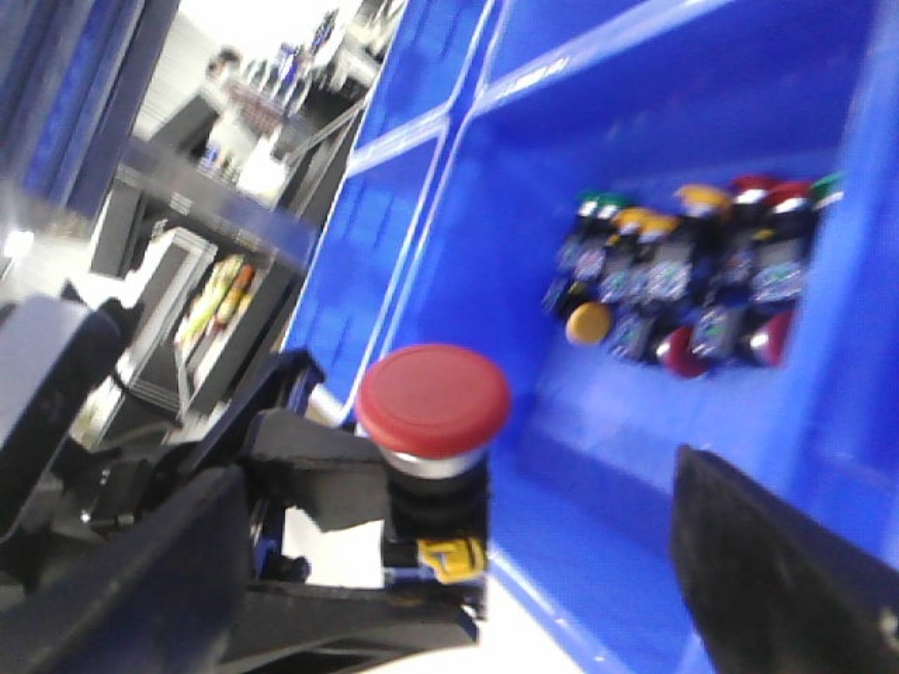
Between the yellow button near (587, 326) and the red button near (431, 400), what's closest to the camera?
the red button
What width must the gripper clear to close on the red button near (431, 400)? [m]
0.035 meters
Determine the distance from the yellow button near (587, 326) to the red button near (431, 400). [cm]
45.4 centimeters
